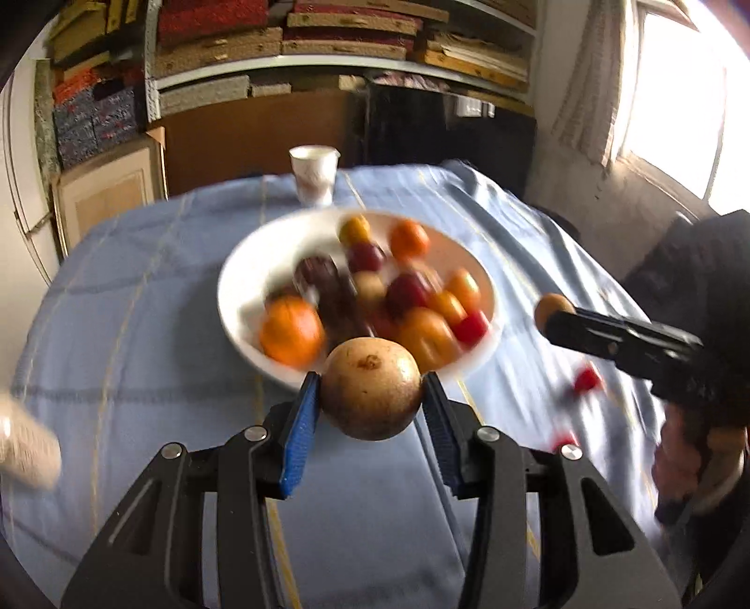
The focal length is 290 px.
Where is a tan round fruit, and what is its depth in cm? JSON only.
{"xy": [371, 383], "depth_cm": 10.9}
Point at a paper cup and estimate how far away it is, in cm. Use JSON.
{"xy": [313, 163], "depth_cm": 37.3}
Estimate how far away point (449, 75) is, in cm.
101.5
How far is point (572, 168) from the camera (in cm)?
112.3
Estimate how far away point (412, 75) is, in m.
1.019
